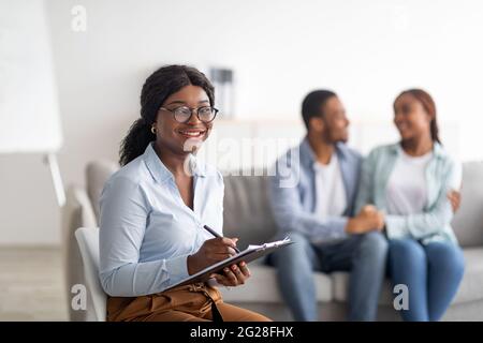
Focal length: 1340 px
distance from camera to the woman with glasses at [166, 209] (m) ... 3.11
the eyeglasses actual length (m) ... 0.13
the clipboard estimated length (m) ... 0.31
the eyeglasses distance from viewpoint (m) ... 3.05
